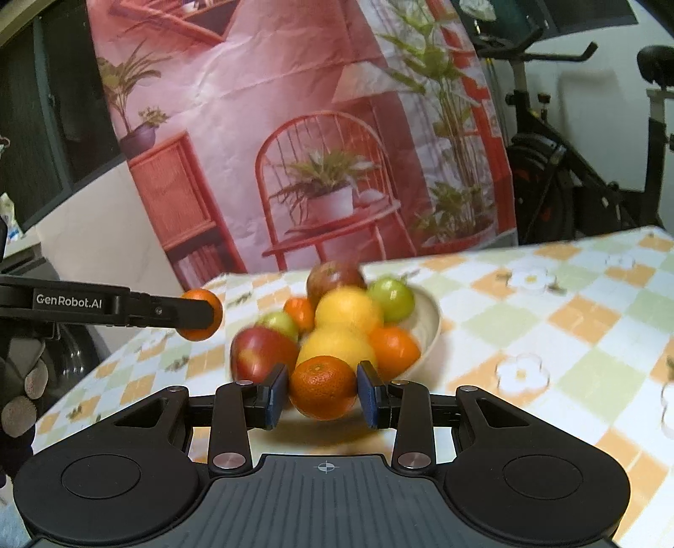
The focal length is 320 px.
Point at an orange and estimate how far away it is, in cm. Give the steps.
Position in the image: (321, 389)
Edges: (323, 355), (323, 420)
Size in the image = 420 - 355 = 65 px
Real size ≈ 2.9 cm
Depth = focal length * real size / size in the image = 320 * 2.9 / 65 = 14.3 cm
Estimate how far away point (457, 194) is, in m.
0.997
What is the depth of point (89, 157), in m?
1.060
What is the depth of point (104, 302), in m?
0.124
